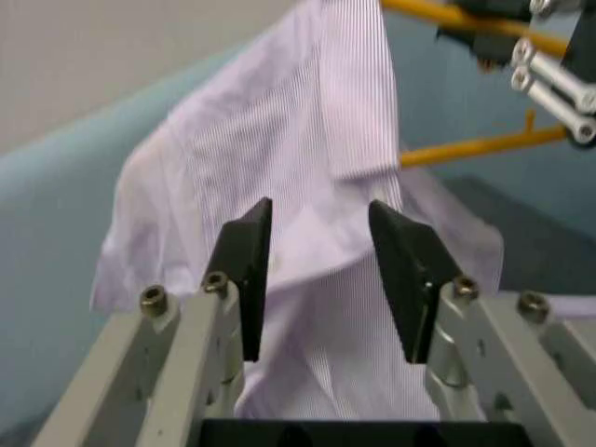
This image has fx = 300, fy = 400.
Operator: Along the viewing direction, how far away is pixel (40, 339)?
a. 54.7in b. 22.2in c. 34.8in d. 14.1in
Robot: b.
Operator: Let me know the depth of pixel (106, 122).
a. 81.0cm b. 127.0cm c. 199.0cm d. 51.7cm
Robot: d.
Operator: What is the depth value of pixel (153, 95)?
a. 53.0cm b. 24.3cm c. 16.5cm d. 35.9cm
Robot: a.
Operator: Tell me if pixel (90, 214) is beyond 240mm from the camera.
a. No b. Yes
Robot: b.
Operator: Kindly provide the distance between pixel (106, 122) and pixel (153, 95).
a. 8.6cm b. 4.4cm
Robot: a.
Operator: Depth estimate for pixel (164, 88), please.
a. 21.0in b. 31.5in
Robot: a.
